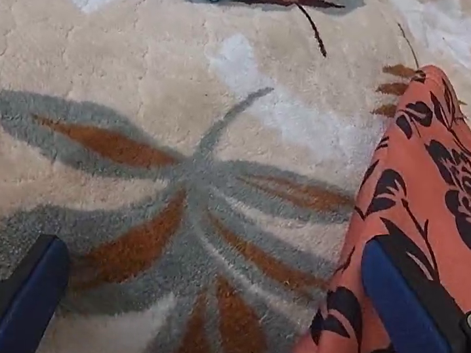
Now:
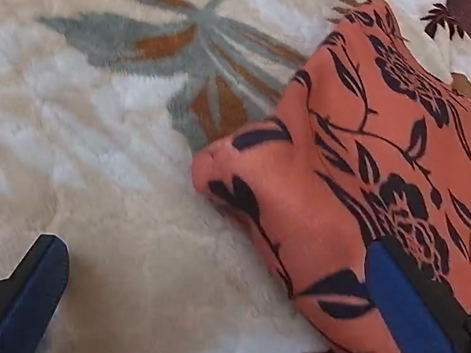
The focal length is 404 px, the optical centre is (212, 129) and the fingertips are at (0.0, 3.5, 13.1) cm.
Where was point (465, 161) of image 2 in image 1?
out of view
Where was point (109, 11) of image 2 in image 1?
[45, 202]
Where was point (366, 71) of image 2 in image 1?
[436, 228]
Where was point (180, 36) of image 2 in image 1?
[157, 224]
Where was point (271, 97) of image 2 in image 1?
[300, 289]
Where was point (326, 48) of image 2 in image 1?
[382, 210]
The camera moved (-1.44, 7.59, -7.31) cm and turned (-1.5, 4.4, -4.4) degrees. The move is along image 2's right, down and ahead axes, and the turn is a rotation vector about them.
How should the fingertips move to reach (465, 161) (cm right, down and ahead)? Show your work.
Match in image 1: out of view, so can't triangulate
Depth ≈ 22.9 cm
Right of the camera ≈ 16.8 cm
Down from the camera ≈ 2.1 cm
Offset = (right, down, depth) - fingertips = (16.8, 2.1, 22.9) - (0.0, 3.5, 13.1) = (16.8, -1.4, 9.8) cm
Between the fingers? no
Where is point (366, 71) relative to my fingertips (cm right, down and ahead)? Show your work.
Match in image 1: (436, 228)
Lens distortion: too large to triangulate
Depth ≈ 21.8 cm
Right of the camera ≈ 8.8 cm
Down from the camera ≈ -3.4 cm
Offset = (right, down, depth) - fingertips = (8.8, -3.4, 21.8) - (0.0, 3.5, 13.1) = (8.8, -6.9, 8.7) cm
Between the fingers? no
